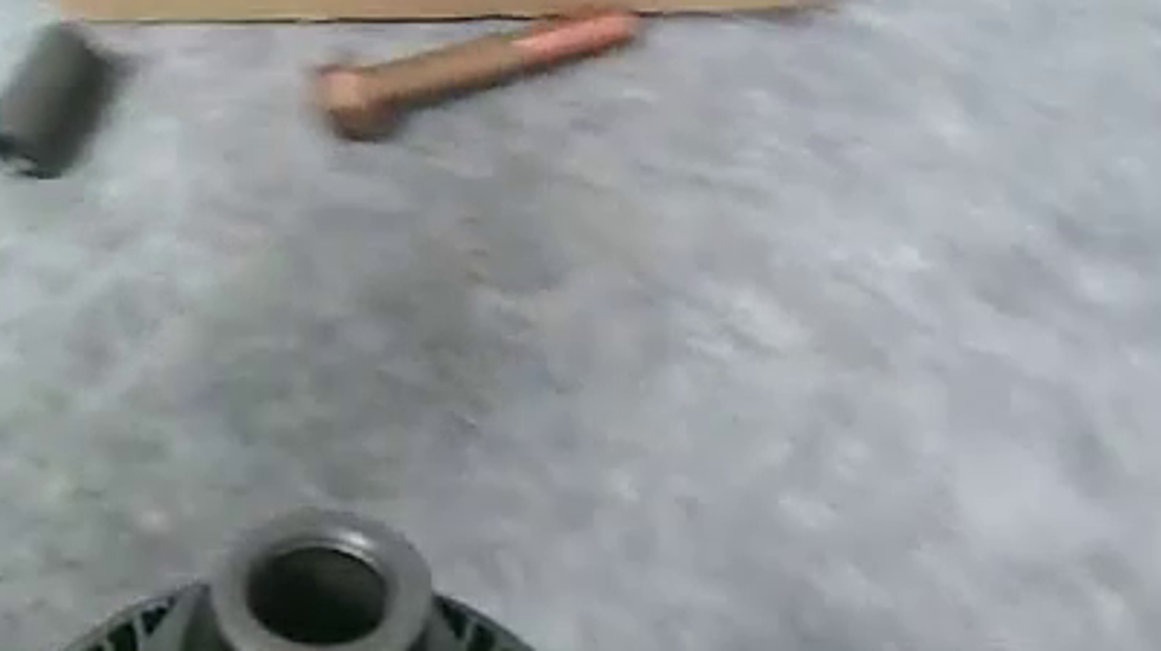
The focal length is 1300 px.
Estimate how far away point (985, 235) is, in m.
0.262
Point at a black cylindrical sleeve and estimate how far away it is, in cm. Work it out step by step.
Pixel: (47, 96)
Edges: (9, 167), (94, 43)
Apparent size = sqrt((94 - 9)^2 + (167 - 43)^2) = 150 px
Physical size ≈ 3.5 cm
Depth = focal length * physical size / apparent size = 1300 * 3.5 / 150 = 30.3 cm
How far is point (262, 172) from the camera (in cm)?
29.9
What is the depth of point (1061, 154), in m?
0.268
